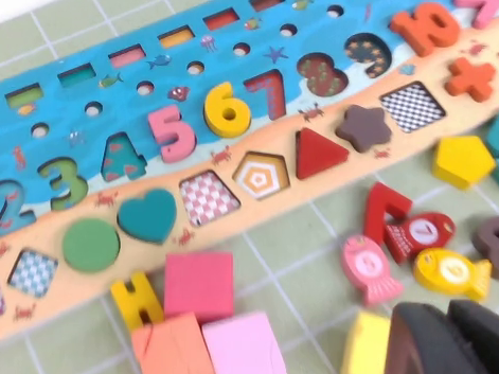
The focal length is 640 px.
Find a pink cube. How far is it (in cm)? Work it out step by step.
Position in the image: (198, 278)
Edge pixels: (199, 253), (199, 322)
Apparent size = 322 - 253 = 69 px
True size ≈ 3.7 cm
Distance from the camera = focal length * true size / apparent size = 640 * 3.7 / 69 = 34.3 cm
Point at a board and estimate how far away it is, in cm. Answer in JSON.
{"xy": [53, 182], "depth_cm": 41.5}
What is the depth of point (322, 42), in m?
0.459
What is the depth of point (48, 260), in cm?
38.5
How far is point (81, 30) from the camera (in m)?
0.481
